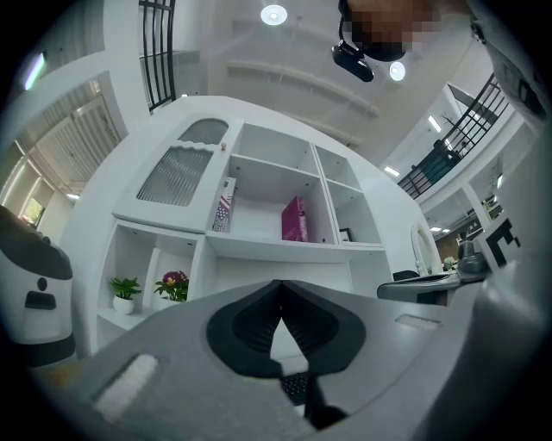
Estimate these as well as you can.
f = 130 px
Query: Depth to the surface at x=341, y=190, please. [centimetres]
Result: 61.3
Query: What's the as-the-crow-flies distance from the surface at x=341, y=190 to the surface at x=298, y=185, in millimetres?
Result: 229
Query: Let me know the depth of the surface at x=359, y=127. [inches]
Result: 140.1
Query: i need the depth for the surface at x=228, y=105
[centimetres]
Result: 136.9
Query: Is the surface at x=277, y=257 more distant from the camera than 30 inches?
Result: no
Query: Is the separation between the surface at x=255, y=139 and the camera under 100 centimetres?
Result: yes
